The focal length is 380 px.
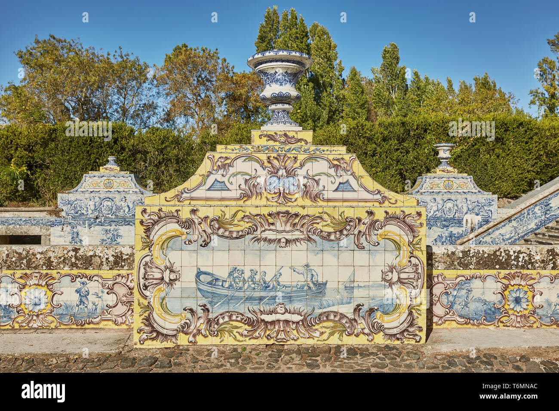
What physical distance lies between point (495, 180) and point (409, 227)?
35.3 feet

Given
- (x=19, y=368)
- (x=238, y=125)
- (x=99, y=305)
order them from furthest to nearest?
(x=238, y=125) → (x=99, y=305) → (x=19, y=368)

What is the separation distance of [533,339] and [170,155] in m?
11.8

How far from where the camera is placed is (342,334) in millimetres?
3973

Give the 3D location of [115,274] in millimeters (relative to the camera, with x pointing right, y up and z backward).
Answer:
(-1858, -779, -4246)

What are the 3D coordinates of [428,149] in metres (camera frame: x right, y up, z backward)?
(5.05, 1.90, -12.75)

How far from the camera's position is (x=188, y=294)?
3.93 metres

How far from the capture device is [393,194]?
4031mm

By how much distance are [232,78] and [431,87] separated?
17.9 m

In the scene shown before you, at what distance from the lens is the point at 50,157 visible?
12820 millimetres

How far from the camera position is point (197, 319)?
3.93m

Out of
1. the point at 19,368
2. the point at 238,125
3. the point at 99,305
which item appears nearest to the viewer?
the point at 19,368

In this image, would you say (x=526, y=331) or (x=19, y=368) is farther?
(x=526, y=331)

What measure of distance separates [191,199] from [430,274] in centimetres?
286

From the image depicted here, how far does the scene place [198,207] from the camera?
3934 millimetres

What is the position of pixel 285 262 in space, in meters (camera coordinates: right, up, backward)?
(0.06, -0.60, -3.97)

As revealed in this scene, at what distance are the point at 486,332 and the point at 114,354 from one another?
398 centimetres

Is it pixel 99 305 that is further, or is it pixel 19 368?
pixel 99 305

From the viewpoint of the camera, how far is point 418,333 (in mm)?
3998

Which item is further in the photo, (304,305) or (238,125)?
(238,125)

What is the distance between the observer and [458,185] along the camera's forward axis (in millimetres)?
8555

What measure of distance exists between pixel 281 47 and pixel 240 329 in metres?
20.2
